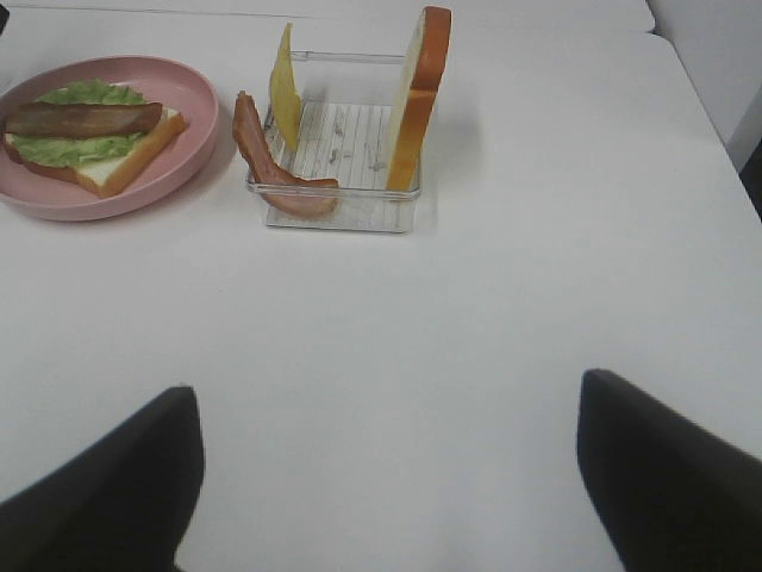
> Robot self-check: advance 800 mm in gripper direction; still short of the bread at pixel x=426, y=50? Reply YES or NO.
NO
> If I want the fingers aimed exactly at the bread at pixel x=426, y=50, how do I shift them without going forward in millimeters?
Jog 39 mm to the right and 63 mm up.
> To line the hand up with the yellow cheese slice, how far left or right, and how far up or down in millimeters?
About 76 mm to the left and 22 mm up.
